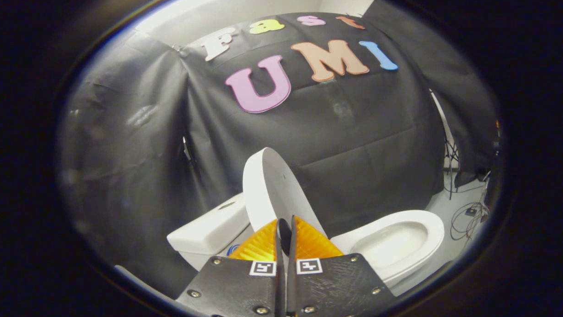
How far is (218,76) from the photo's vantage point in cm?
71.2

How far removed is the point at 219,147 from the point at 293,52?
0.716 m

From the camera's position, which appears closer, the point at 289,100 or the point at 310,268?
the point at 310,268

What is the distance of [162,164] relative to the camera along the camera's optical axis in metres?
0.512

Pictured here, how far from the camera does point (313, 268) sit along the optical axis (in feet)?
0.194

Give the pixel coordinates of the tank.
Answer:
(209, 230)

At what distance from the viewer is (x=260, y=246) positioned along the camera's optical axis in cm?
8.9

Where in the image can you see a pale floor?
[440,207]

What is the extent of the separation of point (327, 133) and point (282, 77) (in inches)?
15.57

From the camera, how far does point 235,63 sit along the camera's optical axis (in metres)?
0.676

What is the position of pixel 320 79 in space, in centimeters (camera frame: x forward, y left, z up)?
(62.6, -18.7, 44.3)

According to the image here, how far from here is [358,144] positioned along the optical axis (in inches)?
25.09

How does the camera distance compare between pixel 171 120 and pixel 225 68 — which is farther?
pixel 225 68

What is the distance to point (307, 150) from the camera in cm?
69.3

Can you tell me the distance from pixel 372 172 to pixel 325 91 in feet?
1.656

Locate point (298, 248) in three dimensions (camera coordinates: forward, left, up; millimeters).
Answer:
(86, -11, -71)

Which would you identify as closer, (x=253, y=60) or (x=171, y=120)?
(x=171, y=120)

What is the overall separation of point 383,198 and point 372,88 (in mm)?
666

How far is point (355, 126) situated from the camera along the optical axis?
0.635 m
